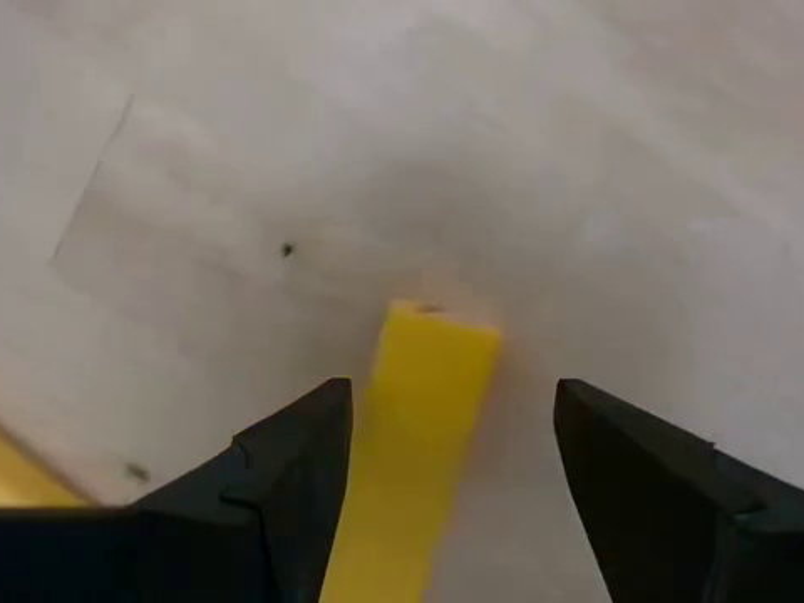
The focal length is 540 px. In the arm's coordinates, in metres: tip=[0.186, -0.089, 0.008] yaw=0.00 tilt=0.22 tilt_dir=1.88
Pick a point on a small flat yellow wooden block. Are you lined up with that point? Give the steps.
Small flat yellow wooden block: pixel (414, 438)
Spot straight below the gripper: (460, 385)
Offset right in the image ≈ -0.010 m
Offset up in the image ≈ -0.012 m
Image right, in the arm's axes = (cos(yaw), sin(yaw)) = (cos(0.00), sin(0.00)) = (1.000, 0.000)
Image up, in the arm's axes = (-sin(yaw), cos(yaw)) = (0.000, 1.000)
Move = offset right * image right + offset up * image up = -0.010 * (1.000, 0.000) + (-0.012) * (0.000, 1.000) = (-0.010, -0.012) m
New position = tip + move = (0.186, -0.089) + (-0.010, -0.012) = (0.176, -0.101) m
Distance to move = sqrt((-0.010)^2 + (-0.012)^2) = 0.016 m
Lined up (within 0.02 m)? 0.016 < 0.02, so yes
